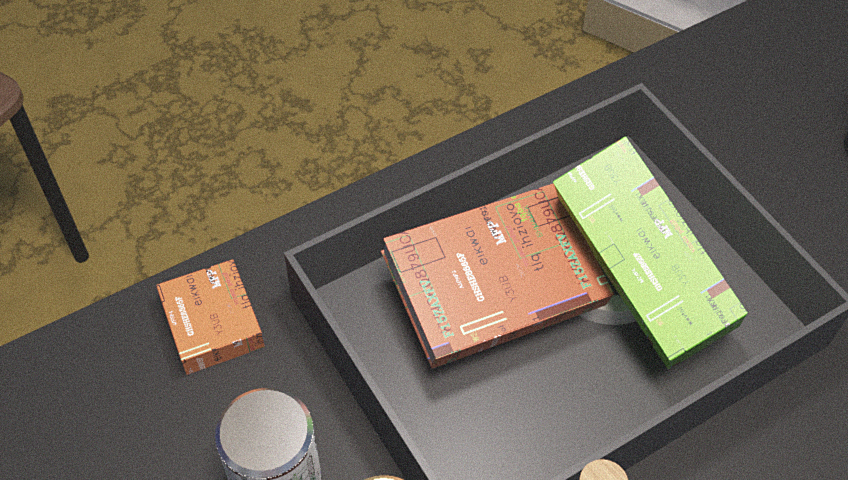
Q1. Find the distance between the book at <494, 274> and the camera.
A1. around 932 millimeters

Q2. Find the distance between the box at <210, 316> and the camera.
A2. around 951 millimeters

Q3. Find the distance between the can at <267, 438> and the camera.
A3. around 796 millimeters

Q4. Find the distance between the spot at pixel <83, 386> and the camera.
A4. around 940 millimeters

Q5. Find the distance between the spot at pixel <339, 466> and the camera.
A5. around 900 millimeters

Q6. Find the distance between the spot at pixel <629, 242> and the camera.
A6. around 902 millimeters

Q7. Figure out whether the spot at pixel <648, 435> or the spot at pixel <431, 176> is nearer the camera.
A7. the spot at pixel <648, 435>

